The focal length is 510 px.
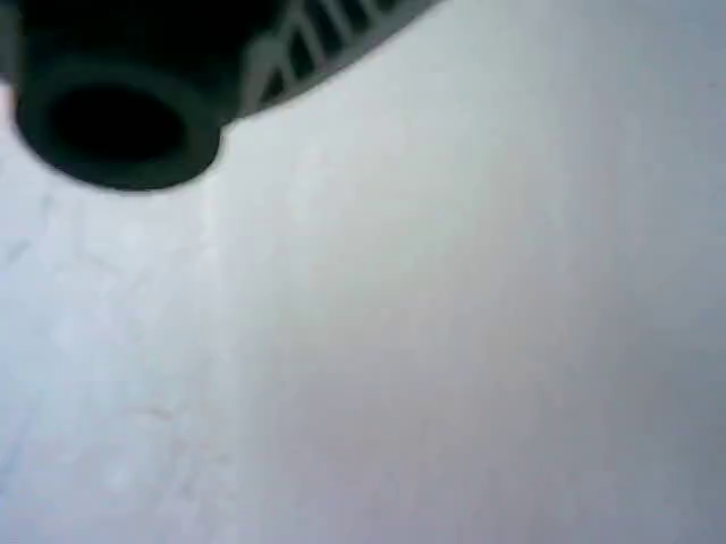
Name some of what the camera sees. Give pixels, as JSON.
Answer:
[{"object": "held sleeve", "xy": [115, 129]}]

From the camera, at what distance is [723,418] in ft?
0.722

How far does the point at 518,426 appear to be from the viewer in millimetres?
224
